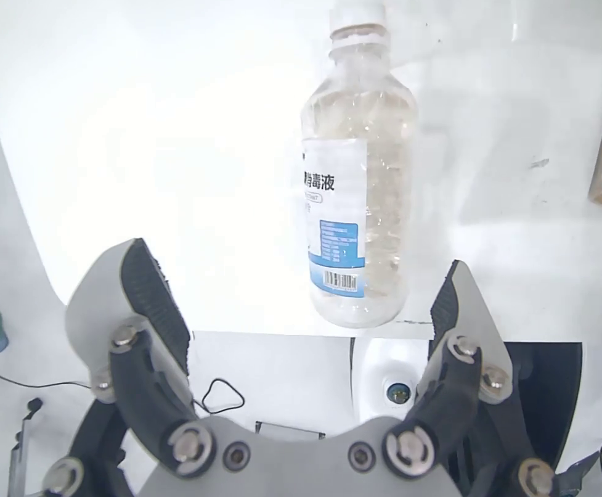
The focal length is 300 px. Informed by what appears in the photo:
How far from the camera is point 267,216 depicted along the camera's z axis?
0.236m

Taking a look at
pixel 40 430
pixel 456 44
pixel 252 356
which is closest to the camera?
pixel 456 44

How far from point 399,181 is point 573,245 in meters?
0.158

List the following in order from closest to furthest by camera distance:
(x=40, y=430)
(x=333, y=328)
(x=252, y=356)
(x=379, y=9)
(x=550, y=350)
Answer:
1. (x=379, y=9)
2. (x=333, y=328)
3. (x=550, y=350)
4. (x=252, y=356)
5. (x=40, y=430)

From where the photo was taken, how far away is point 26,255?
40.70 inches

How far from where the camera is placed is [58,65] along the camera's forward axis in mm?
216

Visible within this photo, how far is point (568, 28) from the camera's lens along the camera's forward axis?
0.538ft

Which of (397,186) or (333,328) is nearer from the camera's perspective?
(397,186)

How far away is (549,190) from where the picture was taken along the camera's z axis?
7.84 inches

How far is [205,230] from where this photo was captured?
24.9 cm

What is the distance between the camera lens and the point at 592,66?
16.9cm

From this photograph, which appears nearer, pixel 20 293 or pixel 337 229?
pixel 337 229

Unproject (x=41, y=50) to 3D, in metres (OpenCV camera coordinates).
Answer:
(-0.203, -0.154, 0.213)

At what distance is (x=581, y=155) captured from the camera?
0.617 feet

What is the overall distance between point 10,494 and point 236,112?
6.760 feet

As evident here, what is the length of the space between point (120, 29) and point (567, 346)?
0.837 meters

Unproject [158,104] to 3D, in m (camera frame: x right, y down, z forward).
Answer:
(-0.107, -0.108, 0.217)

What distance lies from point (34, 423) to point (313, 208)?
2.047m

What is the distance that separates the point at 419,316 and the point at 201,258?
0.639ft

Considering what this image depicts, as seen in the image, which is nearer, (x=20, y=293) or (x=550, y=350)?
(x=550, y=350)

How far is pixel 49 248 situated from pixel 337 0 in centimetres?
32.9

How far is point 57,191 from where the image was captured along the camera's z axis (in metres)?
0.257

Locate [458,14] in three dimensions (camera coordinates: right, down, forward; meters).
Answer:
(0.097, -0.144, 0.171)
